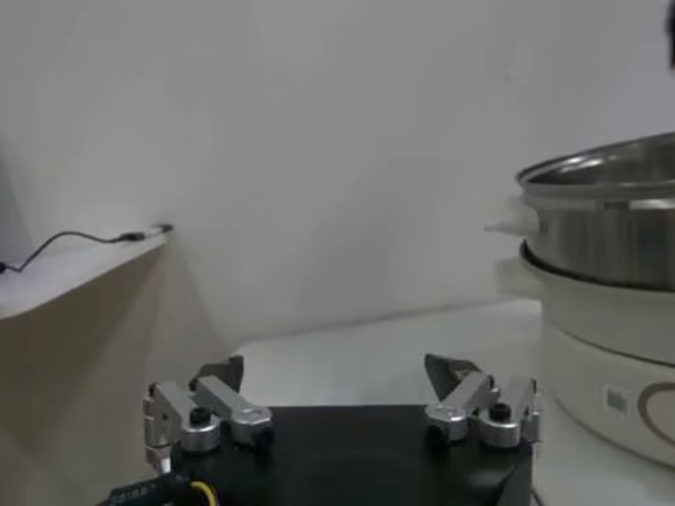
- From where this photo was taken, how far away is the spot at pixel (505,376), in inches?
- Somewhere near 20.5 inches.
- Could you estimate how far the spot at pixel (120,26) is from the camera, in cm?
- Its depth is about 67.9 centimetres.
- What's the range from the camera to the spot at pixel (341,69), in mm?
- Depth: 667 millimetres.
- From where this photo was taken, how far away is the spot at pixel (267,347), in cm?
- 73.7 centimetres.
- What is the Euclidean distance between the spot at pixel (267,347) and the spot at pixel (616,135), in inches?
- About 23.6 inches, straight-line.
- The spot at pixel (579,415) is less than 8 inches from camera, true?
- nope
